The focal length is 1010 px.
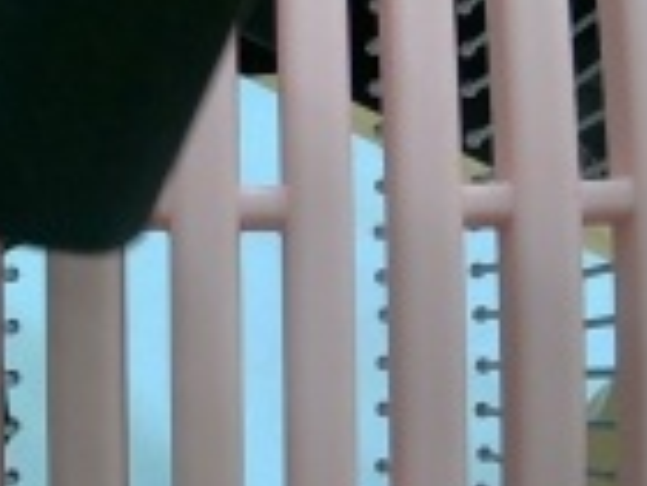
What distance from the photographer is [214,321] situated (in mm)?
74

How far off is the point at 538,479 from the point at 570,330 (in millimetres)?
11

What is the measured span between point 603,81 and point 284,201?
0.090ft

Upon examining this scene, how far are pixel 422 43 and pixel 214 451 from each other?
0.114 ft

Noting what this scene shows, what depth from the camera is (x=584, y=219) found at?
0.258 ft

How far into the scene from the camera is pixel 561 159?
0.077 m

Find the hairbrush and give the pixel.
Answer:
(390, 270)

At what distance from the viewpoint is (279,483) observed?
0.954 feet

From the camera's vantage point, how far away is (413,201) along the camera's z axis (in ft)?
0.252

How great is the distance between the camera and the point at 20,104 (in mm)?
46

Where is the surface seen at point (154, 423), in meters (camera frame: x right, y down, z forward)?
(-0.051, 0.055, 0.302)

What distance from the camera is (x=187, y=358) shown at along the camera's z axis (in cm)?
7.3

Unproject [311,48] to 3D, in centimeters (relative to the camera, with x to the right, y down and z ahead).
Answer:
(-0.1, -1.5, 7.8)

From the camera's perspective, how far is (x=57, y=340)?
0.073 m
